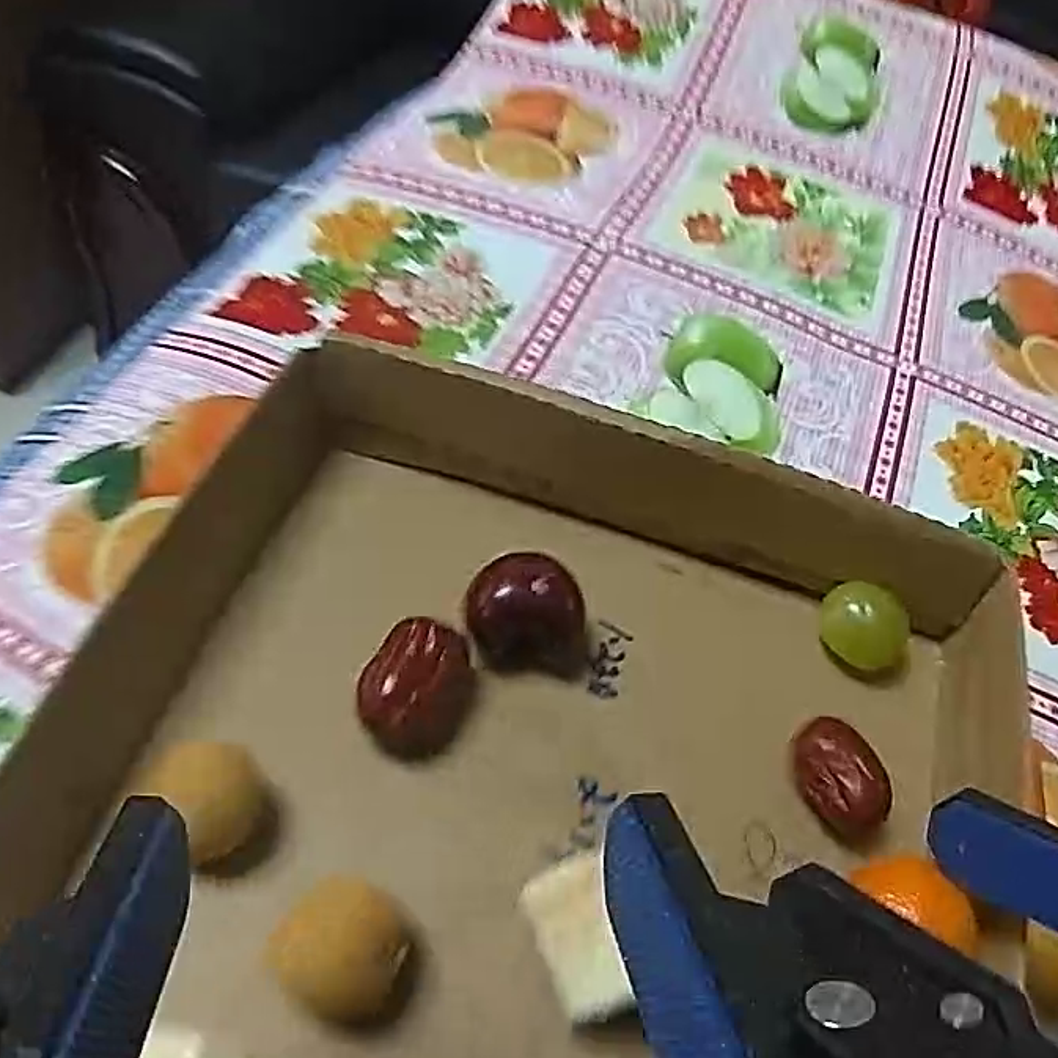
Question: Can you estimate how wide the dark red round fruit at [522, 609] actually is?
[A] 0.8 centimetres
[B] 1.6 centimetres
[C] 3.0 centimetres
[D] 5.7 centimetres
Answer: C

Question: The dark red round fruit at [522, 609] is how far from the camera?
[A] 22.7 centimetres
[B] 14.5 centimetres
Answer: A

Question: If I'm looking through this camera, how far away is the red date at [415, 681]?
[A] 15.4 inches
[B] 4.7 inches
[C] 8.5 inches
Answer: C

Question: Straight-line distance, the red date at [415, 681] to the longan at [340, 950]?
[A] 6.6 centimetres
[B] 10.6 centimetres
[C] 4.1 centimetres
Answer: A

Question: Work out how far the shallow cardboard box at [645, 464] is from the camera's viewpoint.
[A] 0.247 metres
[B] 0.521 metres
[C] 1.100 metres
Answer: A

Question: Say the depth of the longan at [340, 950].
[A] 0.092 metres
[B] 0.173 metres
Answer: B

